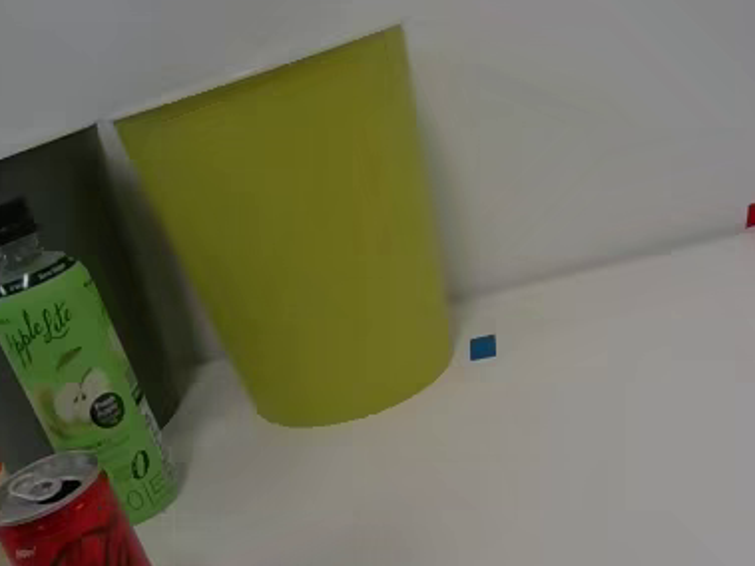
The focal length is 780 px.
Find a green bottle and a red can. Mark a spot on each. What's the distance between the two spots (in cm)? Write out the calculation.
Green bottle: at (52, 323), depth ≈ 43.5 cm
Red can: at (66, 531), depth ≈ 31.6 cm
Offset in the image plane ≈ 10.4 cm
Depth offset = 43.5 − 31.6 = 11.9 cm
Straight-line distance = √(offset in the image plane² + depth offset²) = √(10.4² + 11.9²) = 15.8 cm
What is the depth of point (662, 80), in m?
0.568
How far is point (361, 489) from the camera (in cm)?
45.1
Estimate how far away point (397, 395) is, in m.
0.529
